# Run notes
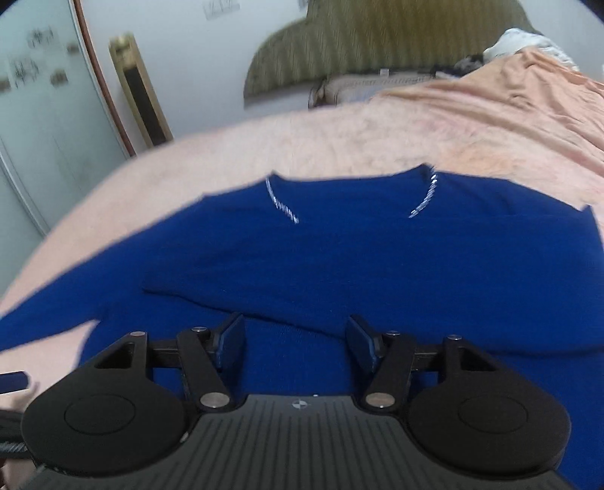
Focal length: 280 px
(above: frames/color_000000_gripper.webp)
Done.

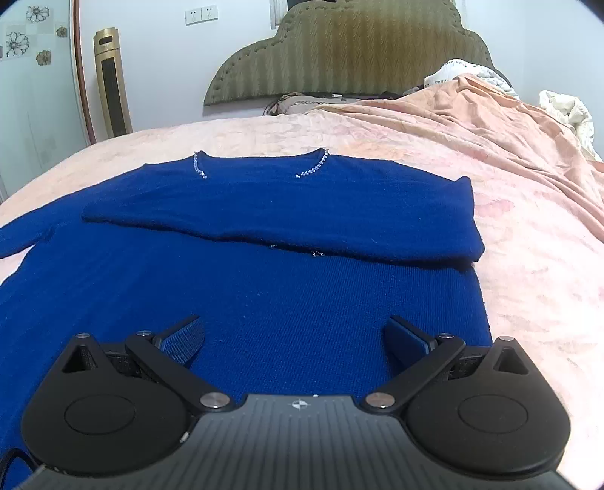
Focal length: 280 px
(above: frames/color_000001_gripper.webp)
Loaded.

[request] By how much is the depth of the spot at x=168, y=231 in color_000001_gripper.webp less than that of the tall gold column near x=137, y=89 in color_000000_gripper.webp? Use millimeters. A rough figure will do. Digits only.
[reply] 717
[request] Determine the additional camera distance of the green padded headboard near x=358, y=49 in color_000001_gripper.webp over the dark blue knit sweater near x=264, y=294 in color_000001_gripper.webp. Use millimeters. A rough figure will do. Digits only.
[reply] 1017
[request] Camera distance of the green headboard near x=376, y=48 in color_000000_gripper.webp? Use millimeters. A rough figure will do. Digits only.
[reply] 1066
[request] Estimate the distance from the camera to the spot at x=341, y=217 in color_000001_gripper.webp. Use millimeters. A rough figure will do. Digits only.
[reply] 216
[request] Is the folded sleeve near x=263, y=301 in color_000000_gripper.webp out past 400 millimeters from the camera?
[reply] no
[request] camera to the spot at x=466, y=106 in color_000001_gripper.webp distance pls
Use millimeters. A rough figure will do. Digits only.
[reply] 525
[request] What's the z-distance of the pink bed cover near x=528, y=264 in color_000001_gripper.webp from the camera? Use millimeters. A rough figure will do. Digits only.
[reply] 175
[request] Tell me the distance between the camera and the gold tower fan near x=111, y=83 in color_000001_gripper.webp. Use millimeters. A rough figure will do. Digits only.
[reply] 909
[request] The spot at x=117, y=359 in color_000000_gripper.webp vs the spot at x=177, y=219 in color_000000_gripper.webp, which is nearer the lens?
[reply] spot at x=117, y=359 in color_000000_gripper.webp
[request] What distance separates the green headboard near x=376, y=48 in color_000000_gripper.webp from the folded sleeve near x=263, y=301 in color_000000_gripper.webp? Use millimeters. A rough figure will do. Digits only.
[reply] 1416
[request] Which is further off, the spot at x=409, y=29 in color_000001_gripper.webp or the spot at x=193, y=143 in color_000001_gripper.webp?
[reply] spot at x=409, y=29 in color_000001_gripper.webp
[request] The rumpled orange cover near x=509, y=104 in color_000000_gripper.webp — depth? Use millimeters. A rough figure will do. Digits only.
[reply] 364
